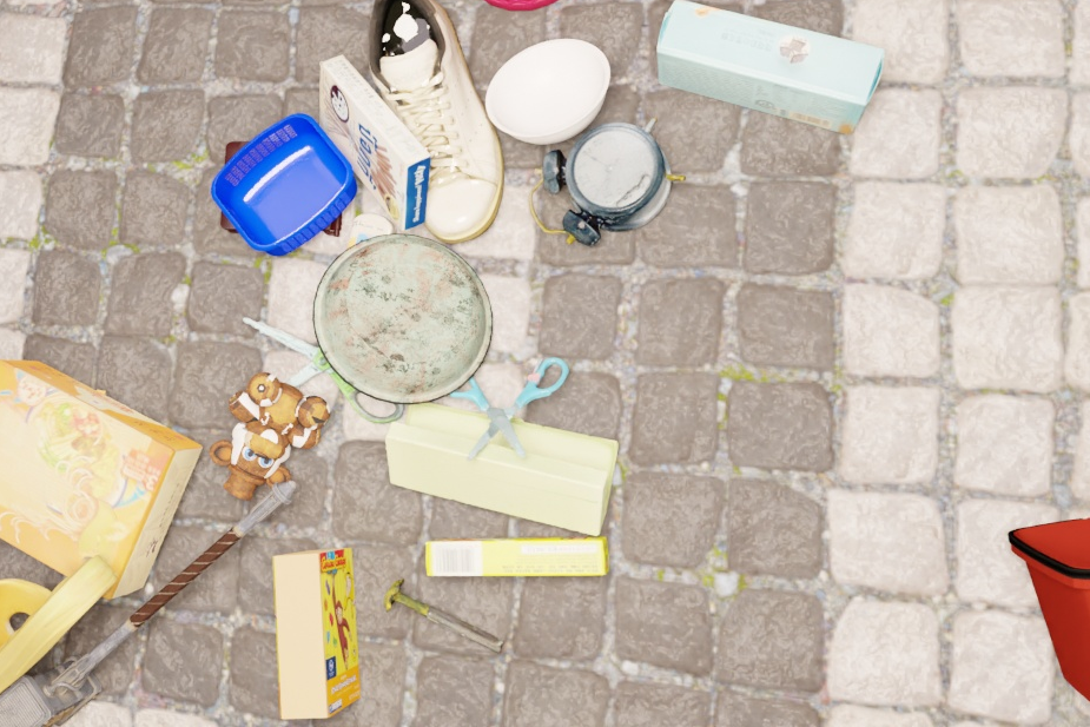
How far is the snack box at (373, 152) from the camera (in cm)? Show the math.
Endpoints: (319, 72), (425, 208)
True size ≈ 15.1 cm
Size in the image = √((425 - 319)² + (208 - 72)²) = 172 px
Focal length ≈ 1080 px
Depth = focal length × true size / size in the image = 1080 × 15.1 / 172 = 94.8 cm
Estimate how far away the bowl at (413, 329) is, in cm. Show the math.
Endpoints: (313, 318), (492, 318)
True size ≈ 15.3 cm
Size in the image = 492 - 313 = 179 px
Depth = focal length × true size / size in the image = 1080 × 15.3 / 179 = 92.3 cm
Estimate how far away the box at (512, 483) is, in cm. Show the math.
Endpoints: (385, 439), (612, 488)
True size ≈ 19.5 cm
Size in the image = √((612 - 385)² + (488 - 439)²) = 232 px
Depth = focal length × true size / size in the image = 1080 × 19.5 / 232 = 90.8 cm
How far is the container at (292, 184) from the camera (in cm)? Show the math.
Endpoints: (220, 220), (327, 135)
True size ≈ 12.3 cm
Size in the image = √((327 - 220)² + (220 - 135)²) = 137 px
Depth = focal length × true size / size in the image = 1080 × 12.3 / 137 = 97.0 cm
